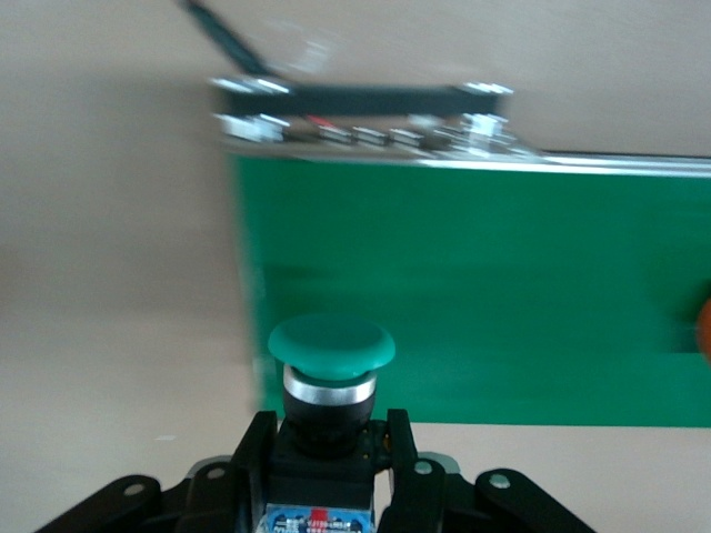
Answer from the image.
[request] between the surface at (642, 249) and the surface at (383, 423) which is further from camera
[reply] The surface at (642, 249)
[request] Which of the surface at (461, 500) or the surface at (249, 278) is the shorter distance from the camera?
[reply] The surface at (461, 500)
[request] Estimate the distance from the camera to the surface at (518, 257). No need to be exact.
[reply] Roughly 194 millimetres
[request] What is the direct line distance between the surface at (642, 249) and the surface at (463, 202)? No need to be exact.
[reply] Roughly 86 millimetres
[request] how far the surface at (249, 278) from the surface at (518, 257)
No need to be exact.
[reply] Roughly 125 millimetres
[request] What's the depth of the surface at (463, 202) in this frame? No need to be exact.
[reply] Roughly 182 millimetres
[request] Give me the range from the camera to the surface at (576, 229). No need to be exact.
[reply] Roughly 188 millimetres
